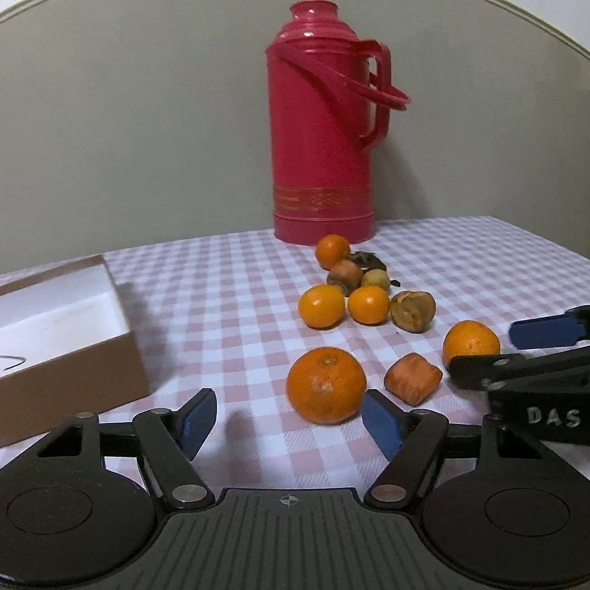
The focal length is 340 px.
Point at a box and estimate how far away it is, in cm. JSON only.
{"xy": [41, 349], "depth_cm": 24.5}
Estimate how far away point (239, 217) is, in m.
0.564
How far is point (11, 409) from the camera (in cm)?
14.3
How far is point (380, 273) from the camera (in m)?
0.300
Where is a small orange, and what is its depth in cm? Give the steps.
Pixel: (326, 381)
Edges: (313, 422), (337, 348)
Apparent size = sqrt((337 - 313)^2 + (422 - 348)^2) = 78 px
Real size: about 4.0 cm
Depth = focal length * real size / apparent size = 340 * 4.0 / 78 = 17.4 cm
